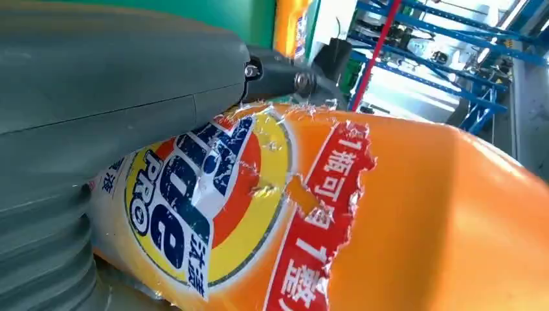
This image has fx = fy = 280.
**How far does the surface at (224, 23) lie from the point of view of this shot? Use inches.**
Approximately 19.9 inches

